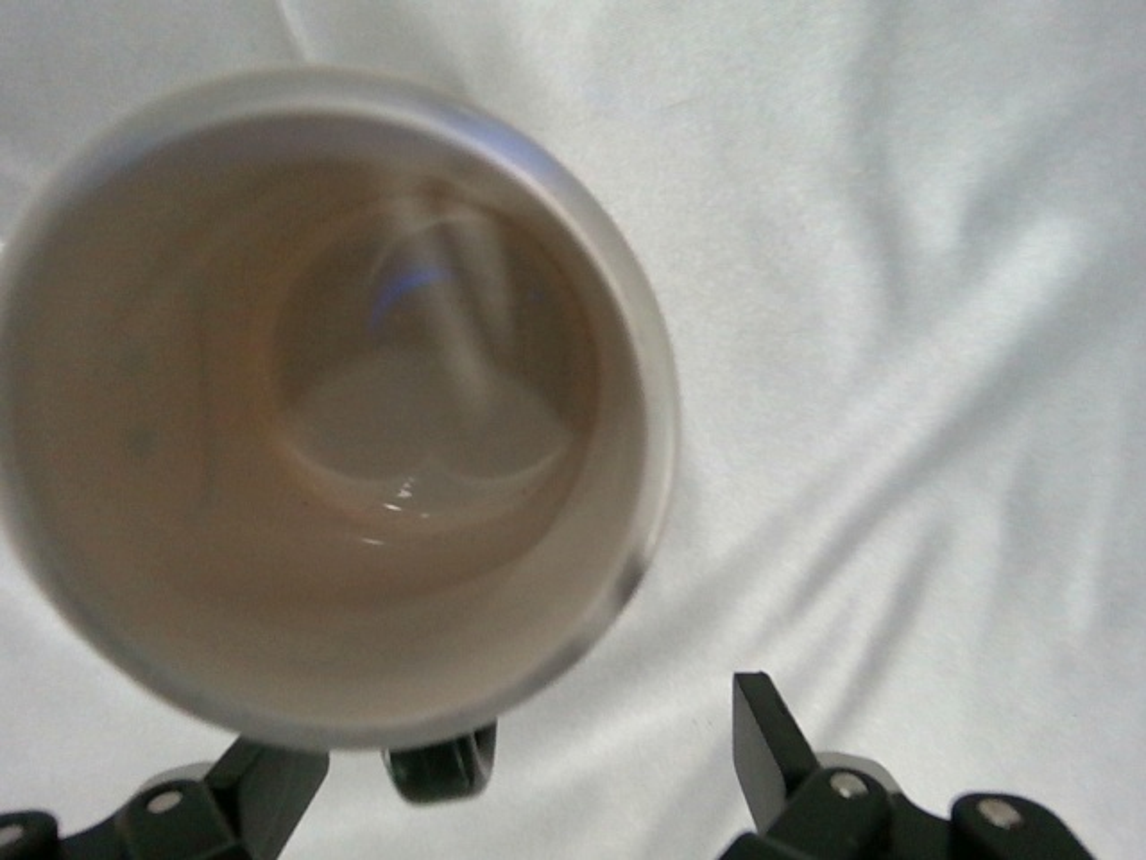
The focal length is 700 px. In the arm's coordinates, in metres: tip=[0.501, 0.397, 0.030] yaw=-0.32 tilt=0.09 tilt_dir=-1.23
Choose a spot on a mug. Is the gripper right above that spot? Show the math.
Mug: pixel (341, 421)
Spot straight below the gripper: (531, 633)
Gap right in the image ≈ -0.045 m
Gap up in the image ≈ 0.061 m
Image right, in the arm's axes = (cos(yaw), sin(yaw)) = (cos(-0.32), sin(-0.32)) = (0.949, -0.315)
Image up, in the arm's axes = (-sin(yaw), cos(yaw)) = (0.315, 0.949)
Move = gap right × image right + gap up × image up = -0.045 × (0.949, -0.315) + 0.061 × (0.315, 0.949) = (-0.023, 0.072) m
Goal = tip + move = (0.501, 0.397) + (-0.023, 0.072) = (0.478, 0.469) m
Length of the move = √((-0.023)² + 0.072²) = 0.076 m
Lined up (within 0.02 m)? 0.076 ≥ 0.02, so no
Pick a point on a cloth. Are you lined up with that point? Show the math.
Cloth: pixel (878, 205)
Spot straight below the gripper: (531, 633)
Gap right in the image ≈ 0.089 m
Gap up in the image ≈ 0.112 m
Image right, in the arm's axes = (cos(yaw), sin(yaw)) = (cos(-0.32), sin(-0.32)) = (0.949, -0.315)
Image up, in the arm's axes = (-sin(yaw), cos(yaw)) = (0.315, 0.949)
Move = gap right × image right + gap up × image up = 0.089 × (0.949, -0.315) + 0.112 × (0.315, 0.949) = (0.120, 0.078) m
Goal = tip + move = (0.501, 0.397) + (0.120, 0.078) = (0.621, 0.475) m
Length of the move = √(0.120² + 0.078²) = 0.143 m
Lined up (within 0.02 m)? 0.143 ≥ 0.02, so no
